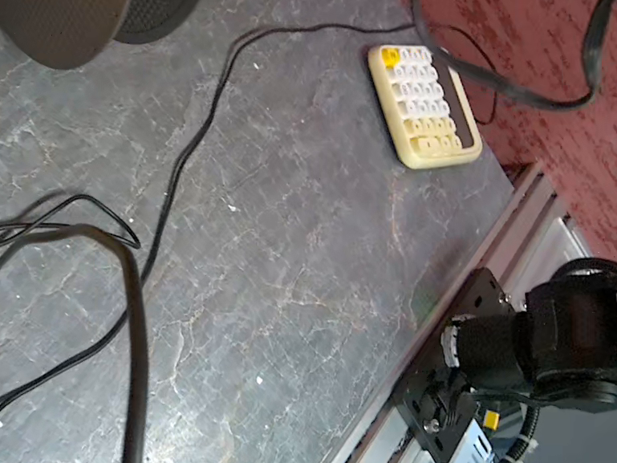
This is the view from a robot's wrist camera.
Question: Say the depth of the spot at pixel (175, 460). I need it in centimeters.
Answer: ~35.7 cm

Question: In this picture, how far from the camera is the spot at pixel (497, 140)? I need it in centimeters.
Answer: ~81.6 cm

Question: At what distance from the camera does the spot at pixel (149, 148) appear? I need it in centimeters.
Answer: ~40.0 cm

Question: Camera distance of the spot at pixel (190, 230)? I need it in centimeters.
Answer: ~41.0 cm

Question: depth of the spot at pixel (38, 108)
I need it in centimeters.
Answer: ~34.1 cm

